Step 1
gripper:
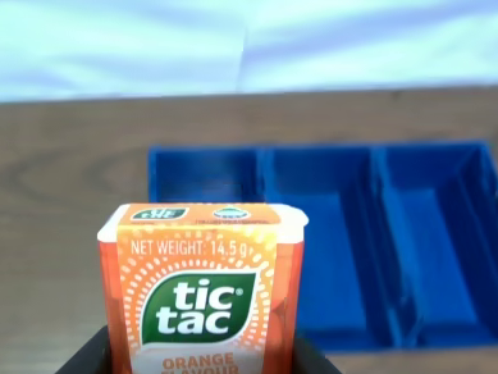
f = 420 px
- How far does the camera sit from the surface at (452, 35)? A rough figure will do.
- 0.44 meters
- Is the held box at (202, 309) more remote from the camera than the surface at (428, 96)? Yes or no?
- no
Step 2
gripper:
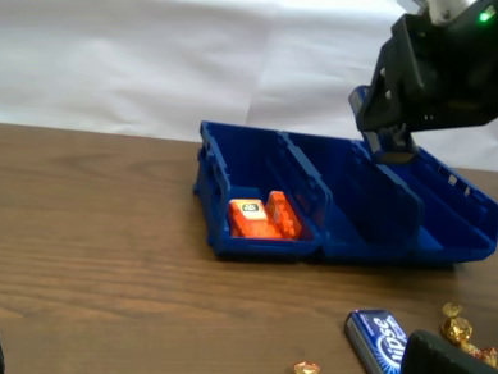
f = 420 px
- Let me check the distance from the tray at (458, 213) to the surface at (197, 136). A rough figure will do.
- 0.35 meters
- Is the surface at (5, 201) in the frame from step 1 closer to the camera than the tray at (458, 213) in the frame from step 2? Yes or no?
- yes
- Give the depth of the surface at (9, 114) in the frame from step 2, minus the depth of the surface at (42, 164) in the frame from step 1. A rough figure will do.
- 0.12 meters
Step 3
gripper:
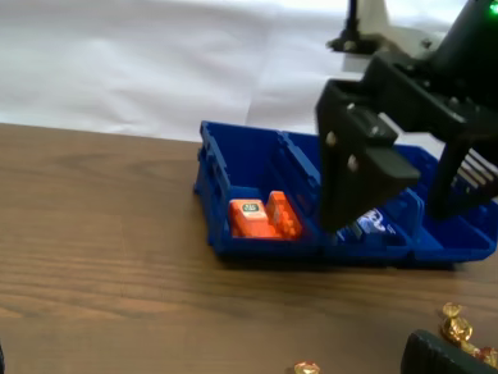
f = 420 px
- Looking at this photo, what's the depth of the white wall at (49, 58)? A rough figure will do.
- 0.52 meters
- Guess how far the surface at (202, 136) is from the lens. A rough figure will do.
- 0.45 meters
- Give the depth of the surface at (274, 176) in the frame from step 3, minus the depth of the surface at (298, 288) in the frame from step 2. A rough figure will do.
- 0.10 meters
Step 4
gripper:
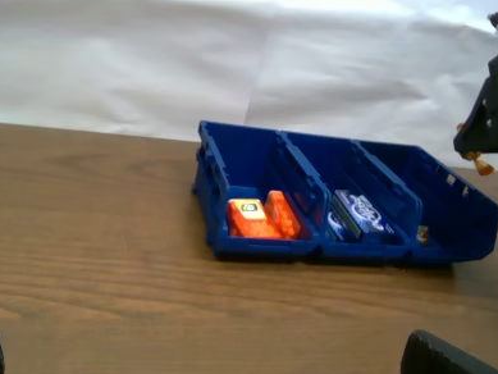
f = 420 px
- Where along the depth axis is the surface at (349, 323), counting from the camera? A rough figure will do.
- 0.37 meters
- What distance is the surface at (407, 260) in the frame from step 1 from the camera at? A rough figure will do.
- 0.33 meters
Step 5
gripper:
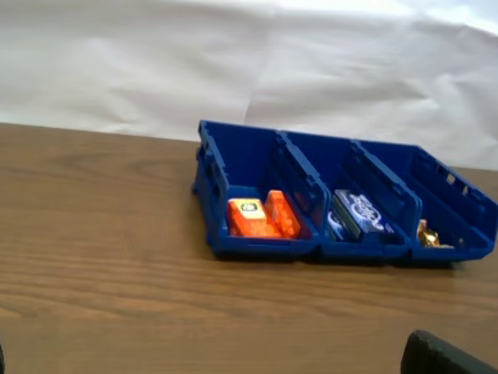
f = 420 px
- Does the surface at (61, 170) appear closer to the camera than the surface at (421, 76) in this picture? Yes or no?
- yes
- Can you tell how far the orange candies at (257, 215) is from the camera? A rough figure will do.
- 0.43 meters
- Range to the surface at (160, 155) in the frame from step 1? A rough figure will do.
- 0.34 meters
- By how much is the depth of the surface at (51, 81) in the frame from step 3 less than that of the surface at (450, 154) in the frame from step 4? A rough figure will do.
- 0.24 meters
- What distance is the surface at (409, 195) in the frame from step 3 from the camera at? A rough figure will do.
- 0.44 meters
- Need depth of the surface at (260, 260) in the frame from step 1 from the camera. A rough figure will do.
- 0.08 meters
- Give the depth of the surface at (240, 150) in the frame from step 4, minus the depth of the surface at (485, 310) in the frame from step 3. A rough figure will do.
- 0.07 meters
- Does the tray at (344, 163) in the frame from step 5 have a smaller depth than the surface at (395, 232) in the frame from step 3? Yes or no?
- no
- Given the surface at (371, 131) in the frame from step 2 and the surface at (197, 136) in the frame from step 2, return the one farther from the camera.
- the surface at (197, 136) in the frame from step 2
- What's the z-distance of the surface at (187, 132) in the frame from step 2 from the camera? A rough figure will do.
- 0.62 meters
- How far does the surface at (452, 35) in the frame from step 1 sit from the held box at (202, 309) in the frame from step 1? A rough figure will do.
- 0.45 meters
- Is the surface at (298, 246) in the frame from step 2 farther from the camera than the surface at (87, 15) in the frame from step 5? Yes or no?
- no
